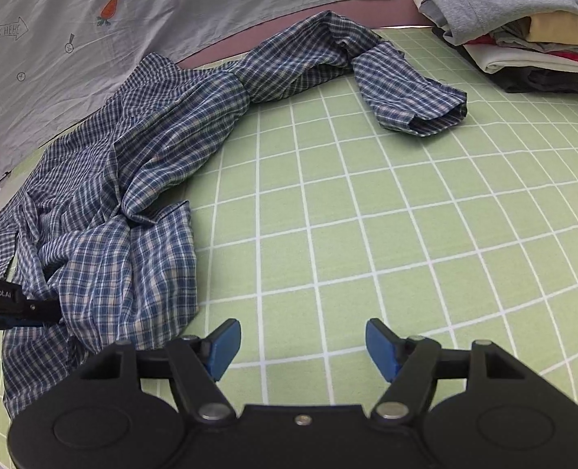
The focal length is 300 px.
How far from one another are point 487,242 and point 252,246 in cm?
16.7

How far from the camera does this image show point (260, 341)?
0.176m

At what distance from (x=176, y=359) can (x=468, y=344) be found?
0.152 metres

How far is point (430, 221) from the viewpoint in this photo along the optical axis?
7.78 inches

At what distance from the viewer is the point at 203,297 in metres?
0.203

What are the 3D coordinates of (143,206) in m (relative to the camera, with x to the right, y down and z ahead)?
(-0.119, -0.024, 0.228)

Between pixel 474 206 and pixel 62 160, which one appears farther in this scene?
pixel 62 160

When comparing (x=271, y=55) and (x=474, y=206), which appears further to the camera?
(x=271, y=55)

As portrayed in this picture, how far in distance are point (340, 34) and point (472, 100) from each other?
17.5cm

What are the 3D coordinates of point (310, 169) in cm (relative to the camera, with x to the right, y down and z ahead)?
(1.8, -5.5, 25.3)

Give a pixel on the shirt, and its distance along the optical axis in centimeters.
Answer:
[137, 178], 23.6 centimeters

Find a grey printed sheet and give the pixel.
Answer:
(96, 20)

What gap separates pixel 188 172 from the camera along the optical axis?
0.854ft

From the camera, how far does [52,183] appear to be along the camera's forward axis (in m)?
0.379

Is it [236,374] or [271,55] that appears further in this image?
[271,55]

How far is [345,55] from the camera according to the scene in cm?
33.5

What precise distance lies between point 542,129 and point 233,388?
0.376 metres

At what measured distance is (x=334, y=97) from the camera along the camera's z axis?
0.321 metres

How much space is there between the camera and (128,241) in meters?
0.220
